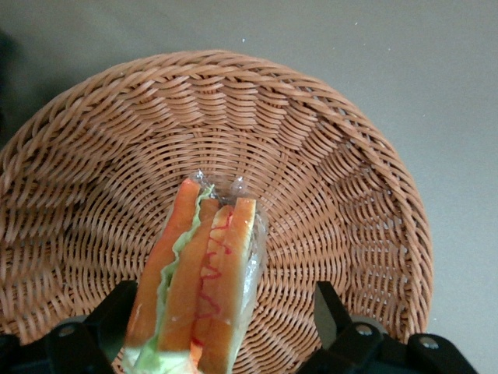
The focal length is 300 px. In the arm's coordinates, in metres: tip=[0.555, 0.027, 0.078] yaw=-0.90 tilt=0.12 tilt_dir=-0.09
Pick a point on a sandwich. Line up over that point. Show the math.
Sandwich: pixel (202, 273)
Spot straight below the gripper: (228, 287)
Gap right in the image ≈ -0.012 m
Gap up in the image ≈ 0.017 m
Image right, in the arm's axes = (cos(yaw), sin(yaw)) = (cos(-0.90), sin(-0.90)) = (0.622, -0.783)
Image up, in the arm's axes = (-sin(yaw), cos(yaw)) = (0.783, 0.622)
Move = gap right × image right + gap up × image up = -0.012 × (0.622, -0.783) + 0.017 × (0.783, 0.622) = (0.006, 0.020) m
Goal = tip + move = (0.555, 0.027) + (0.006, 0.020) = (0.561, 0.047) m
Length of the move = √(0.006² + 0.020²) = 0.021 m
Lined up before the move (within 0.02 m)? 0.021 ≥ 0.02, so no
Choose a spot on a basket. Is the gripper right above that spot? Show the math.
Basket: pixel (350, 195)
Spot straight below the gripper: (228, 287)
Gap right in the image ≈ 0.089 m
Gap up in the image ≈ 0.043 m
Image right, in the arm's axes = (cos(yaw), sin(yaw)) = (cos(-0.90), sin(-0.90)) = (0.622, -0.783)
Image up, in the arm's axes = (-sin(yaw), cos(yaw)) = (0.783, 0.622)
Move = gap right × image right + gap up × image up = 0.089 × (0.622, -0.783) + 0.043 × (0.783, 0.622) = (0.089, -0.043) m
Goal = tip + move = (0.555, 0.027) + (0.089, -0.043) = (0.644, -0.016) m
Length of the move = √(0.089² + (-0.043)²) = 0.099 m
Lined up (within 0.02 m)? 0.099 ≥ 0.02, so no
